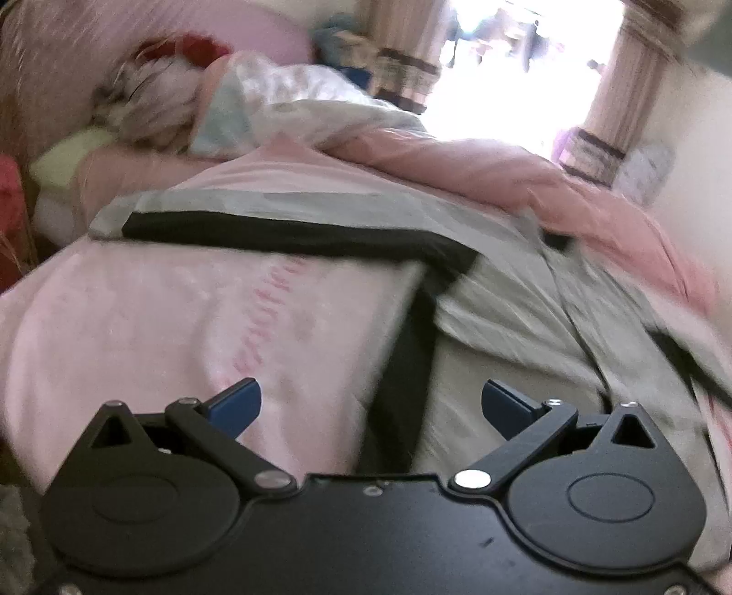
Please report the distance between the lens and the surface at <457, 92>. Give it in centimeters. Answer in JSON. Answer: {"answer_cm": 291.7}
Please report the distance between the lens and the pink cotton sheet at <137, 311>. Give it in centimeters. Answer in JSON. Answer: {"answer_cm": 27.7}
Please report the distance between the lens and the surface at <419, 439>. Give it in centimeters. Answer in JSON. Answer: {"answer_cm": 24.9}
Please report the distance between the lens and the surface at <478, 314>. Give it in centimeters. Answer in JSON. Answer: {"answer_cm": 39.0}
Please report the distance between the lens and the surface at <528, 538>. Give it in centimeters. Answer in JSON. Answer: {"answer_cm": 4.2}
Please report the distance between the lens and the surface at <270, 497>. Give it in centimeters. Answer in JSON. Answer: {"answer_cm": 5.4}
